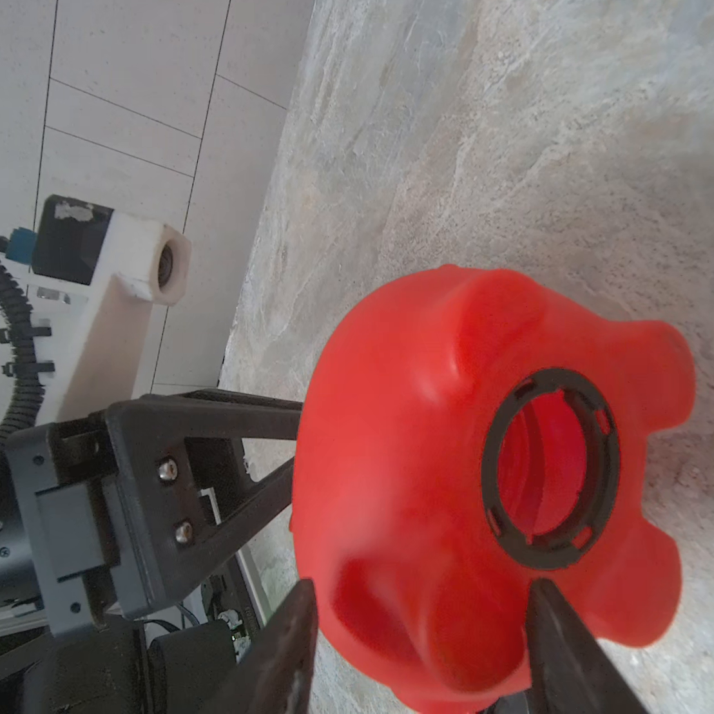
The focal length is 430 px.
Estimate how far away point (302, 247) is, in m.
0.361
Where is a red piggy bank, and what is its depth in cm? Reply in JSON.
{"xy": [486, 403], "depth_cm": 9.4}
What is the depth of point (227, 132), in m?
0.477
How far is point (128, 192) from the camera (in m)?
0.455
